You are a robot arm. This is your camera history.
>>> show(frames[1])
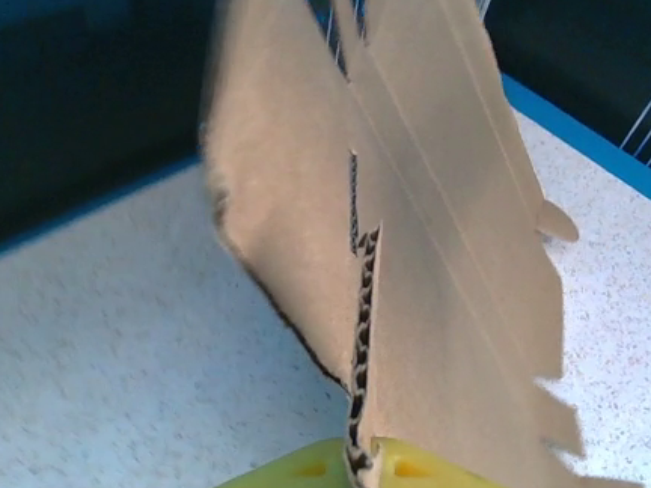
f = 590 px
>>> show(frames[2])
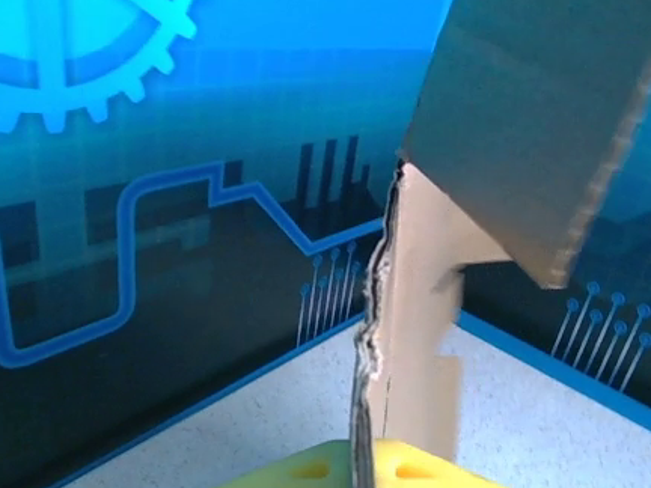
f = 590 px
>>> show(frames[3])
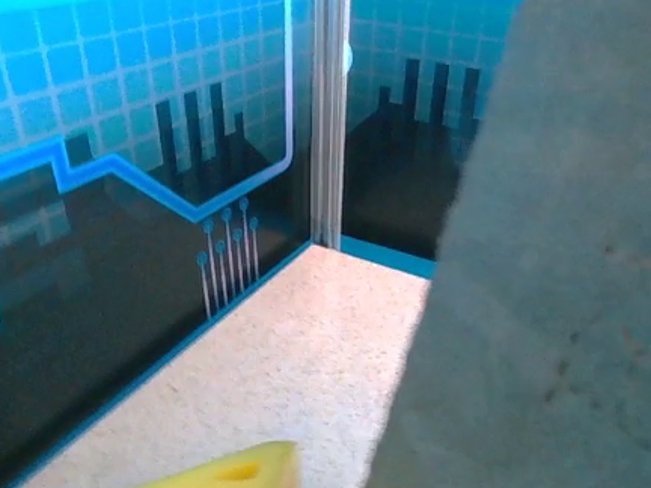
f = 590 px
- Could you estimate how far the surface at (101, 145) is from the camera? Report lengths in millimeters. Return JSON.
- {"estimate_mm": 572}
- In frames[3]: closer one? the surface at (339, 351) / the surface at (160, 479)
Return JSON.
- {"estimate": "surface at (160, 479)"}
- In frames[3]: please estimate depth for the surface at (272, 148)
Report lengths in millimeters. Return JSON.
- {"estimate_mm": 821}
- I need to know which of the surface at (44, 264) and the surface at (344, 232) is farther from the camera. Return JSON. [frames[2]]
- {"estimate": "surface at (344, 232)"}
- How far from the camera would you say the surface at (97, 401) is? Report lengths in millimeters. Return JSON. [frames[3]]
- {"estimate_mm": 650}
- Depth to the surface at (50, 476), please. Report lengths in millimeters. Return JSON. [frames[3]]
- {"estimate_mm": 566}
